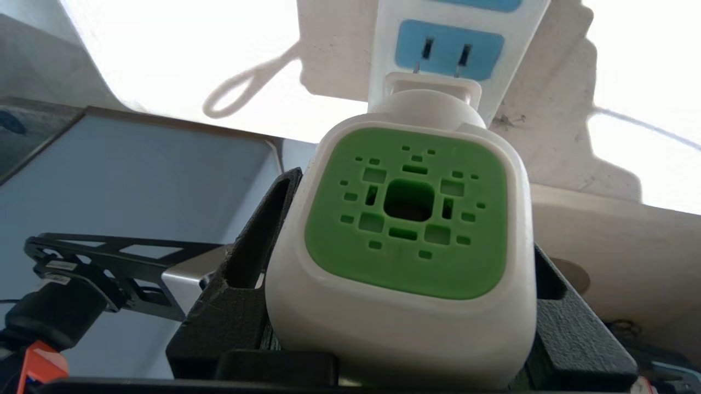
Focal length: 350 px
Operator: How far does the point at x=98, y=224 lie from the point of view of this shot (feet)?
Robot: 3.6 ft
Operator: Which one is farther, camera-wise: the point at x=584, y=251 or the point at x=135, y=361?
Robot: the point at x=584, y=251
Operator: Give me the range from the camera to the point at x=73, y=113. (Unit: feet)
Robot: 4.5 ft
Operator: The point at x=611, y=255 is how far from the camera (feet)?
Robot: 4.7 ft
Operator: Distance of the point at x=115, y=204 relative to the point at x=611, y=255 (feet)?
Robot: 6.1 ft
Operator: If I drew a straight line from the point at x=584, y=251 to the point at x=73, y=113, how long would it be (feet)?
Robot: 7.0 ft
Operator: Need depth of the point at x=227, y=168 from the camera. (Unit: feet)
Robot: 4.0 ft
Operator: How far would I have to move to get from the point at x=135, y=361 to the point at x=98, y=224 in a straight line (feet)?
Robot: 1.5 ft
